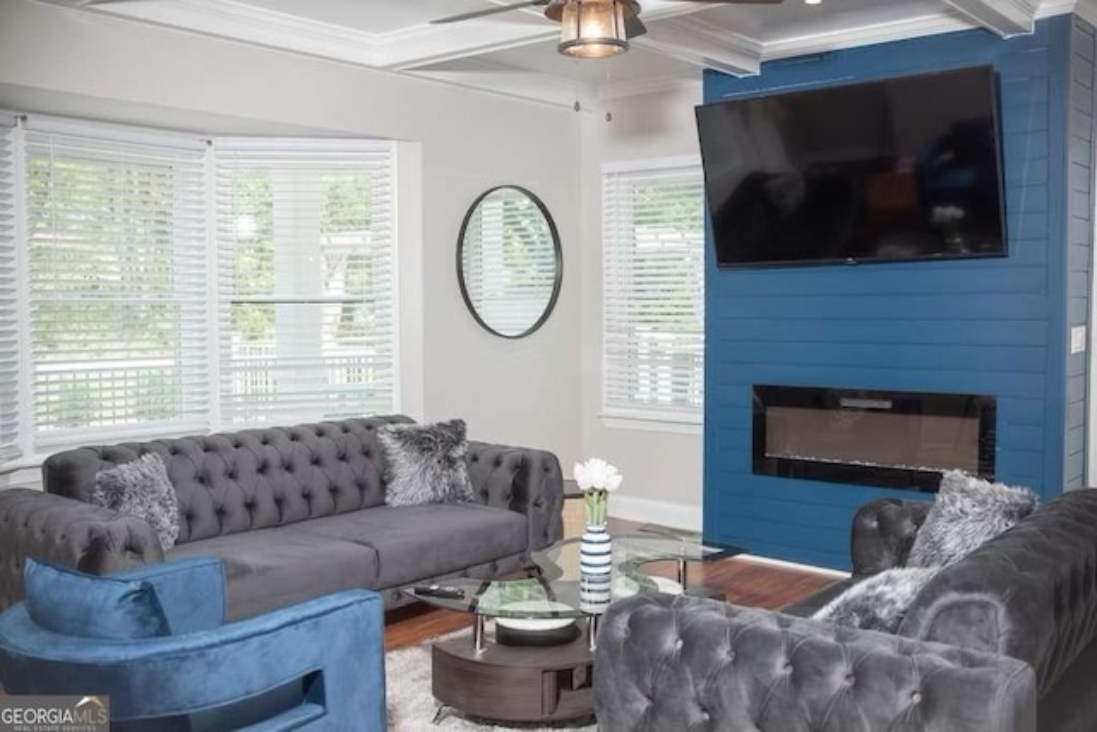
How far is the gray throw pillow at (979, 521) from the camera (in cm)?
327.3
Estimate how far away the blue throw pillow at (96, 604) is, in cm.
245.1
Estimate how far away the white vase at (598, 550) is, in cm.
370.5
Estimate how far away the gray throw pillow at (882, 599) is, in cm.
249.2
